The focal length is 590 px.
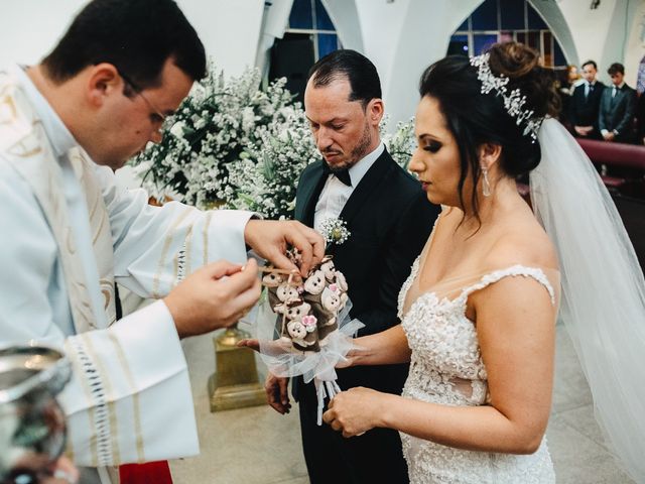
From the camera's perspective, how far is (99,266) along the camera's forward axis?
66.1 inches

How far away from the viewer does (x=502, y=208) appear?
5.43 feet

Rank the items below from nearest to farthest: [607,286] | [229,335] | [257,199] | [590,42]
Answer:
[607,286] → [257,199] → [229,335] → [590,42]

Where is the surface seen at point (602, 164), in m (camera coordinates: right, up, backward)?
(4.37, 1.21, -9.29)

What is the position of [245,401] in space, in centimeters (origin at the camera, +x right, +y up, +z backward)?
(-54, -113, -419)

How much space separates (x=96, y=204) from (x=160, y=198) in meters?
2.40

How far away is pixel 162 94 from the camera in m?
1.35

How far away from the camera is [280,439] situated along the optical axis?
3816 millimetres

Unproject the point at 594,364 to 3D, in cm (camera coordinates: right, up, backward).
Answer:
(87, -39, -190)

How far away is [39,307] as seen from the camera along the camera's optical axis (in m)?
1.20

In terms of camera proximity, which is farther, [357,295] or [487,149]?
[357,295]

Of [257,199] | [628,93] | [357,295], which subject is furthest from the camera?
[628,93]

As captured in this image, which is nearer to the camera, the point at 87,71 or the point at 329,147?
the point at 87,71

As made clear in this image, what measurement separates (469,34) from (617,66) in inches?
222

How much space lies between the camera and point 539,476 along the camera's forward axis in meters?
1.69

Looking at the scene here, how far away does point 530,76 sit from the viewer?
1.63 metres

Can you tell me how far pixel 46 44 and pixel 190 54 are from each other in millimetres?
6271

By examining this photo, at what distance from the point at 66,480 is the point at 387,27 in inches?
419

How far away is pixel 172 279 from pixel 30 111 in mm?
699

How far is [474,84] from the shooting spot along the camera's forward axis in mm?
1612

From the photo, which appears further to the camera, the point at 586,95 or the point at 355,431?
the point at 586,95

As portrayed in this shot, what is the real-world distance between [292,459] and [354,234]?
191 cm

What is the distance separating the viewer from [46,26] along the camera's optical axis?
265 inches
